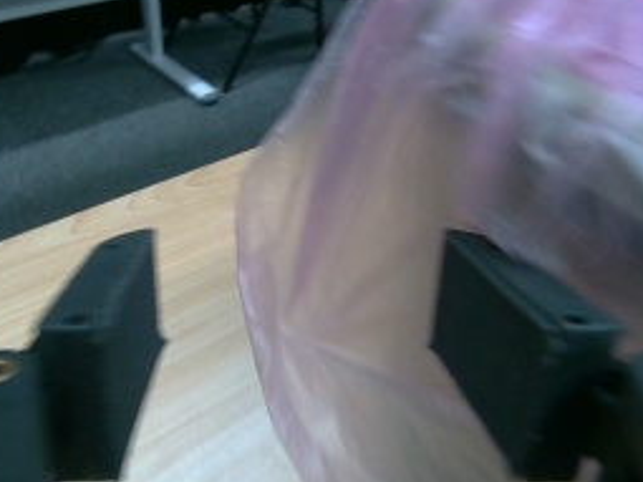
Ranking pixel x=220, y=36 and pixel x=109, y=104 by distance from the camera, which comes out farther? Pixel x=220, y=36
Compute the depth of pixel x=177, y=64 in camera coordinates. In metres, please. About 1.97 m
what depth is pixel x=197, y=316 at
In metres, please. About 0.30 m
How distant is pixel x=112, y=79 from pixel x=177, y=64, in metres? About 0.25 m
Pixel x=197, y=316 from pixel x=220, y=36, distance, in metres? About 2.09 m
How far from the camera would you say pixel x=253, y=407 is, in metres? About 0.26 m
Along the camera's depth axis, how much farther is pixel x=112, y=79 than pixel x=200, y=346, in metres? About 1.57 m
